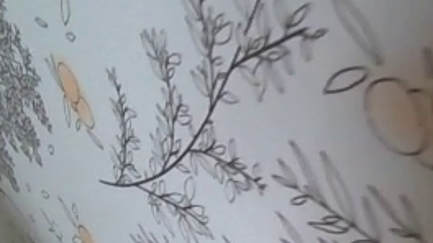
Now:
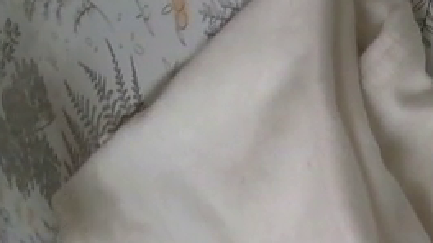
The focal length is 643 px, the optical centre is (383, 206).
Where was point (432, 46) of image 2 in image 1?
out of view
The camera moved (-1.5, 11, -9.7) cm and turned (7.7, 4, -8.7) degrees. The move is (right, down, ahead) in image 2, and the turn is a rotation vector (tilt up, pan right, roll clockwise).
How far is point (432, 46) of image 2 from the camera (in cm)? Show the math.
In image 1: out of view, so can't triangulate
Depth by eye: about 18.9 cm
